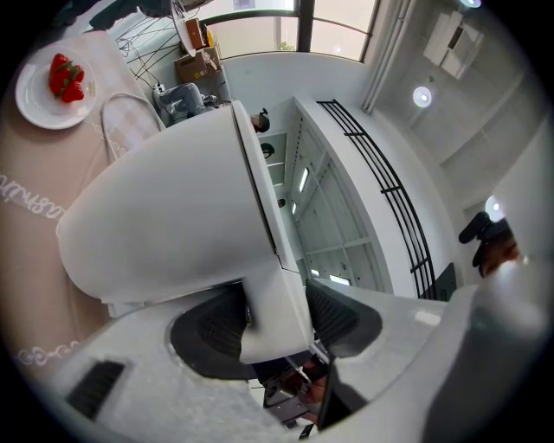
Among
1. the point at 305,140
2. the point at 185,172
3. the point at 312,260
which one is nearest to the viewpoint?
the point at 185,172

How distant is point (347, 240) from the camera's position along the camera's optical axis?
109.83 inches

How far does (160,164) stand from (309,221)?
5.01 metres

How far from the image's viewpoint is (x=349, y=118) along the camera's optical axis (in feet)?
8.85

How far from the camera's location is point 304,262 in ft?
18.68

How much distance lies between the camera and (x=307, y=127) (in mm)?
3231

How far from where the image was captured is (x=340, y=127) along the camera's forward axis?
2.54 metres

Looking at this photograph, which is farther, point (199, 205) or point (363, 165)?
point (363, 165)

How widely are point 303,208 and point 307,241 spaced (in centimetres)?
147.5

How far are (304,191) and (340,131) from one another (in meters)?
2.36

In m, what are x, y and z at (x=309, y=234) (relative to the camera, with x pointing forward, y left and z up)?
(5.169, -1.291, -0.598)

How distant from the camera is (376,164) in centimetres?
223.6

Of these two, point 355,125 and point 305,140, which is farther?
point 305,140

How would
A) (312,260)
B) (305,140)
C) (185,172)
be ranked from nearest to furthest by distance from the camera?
(185,172)
(305,140)
(312,260)

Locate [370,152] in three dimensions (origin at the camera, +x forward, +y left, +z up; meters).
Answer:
(2.334, -2.055, 1.469)

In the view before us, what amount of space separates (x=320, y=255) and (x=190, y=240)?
4.89 meters

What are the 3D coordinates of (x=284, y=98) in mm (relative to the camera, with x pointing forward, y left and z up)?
(2743, -183, 3239)

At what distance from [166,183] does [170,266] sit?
0.05 meters

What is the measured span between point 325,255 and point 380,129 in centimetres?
426.5

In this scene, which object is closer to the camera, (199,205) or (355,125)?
(199,205)

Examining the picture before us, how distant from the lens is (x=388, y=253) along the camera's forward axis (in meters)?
1.56

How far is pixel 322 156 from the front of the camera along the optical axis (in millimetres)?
2631

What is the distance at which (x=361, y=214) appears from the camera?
1.88 m
